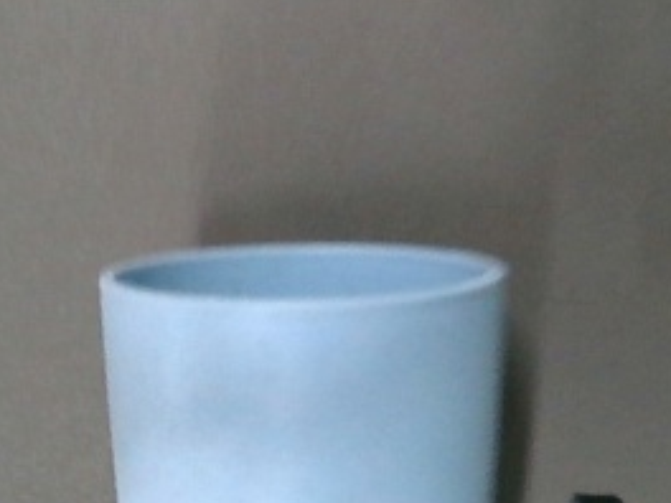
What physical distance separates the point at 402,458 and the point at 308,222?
67mm

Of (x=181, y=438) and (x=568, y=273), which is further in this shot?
(x=568, y=273)

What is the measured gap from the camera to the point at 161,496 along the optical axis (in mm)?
198

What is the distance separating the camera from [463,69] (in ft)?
0.774

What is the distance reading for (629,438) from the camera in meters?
0.235

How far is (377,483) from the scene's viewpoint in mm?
190

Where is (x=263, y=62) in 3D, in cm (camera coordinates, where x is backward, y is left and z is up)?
(-23.6, 1.8, 4.6)

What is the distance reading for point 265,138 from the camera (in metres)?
0.236

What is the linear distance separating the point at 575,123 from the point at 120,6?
0.114m

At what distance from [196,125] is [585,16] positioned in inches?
3.85

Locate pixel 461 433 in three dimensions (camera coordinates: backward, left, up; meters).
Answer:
(-0.204, -0.026, -0.037)

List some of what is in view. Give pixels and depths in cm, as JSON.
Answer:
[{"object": "cup", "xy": [308, 458], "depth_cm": 18.6}]

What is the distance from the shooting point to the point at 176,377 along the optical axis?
0.627 feet

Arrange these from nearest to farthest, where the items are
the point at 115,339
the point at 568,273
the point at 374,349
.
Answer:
the point at 374,349 < the point at 115,339 < the point at 568,273

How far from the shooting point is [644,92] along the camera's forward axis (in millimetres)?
236

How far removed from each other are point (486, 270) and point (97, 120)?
0.100 meters

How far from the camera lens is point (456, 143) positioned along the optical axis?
0.774 feet
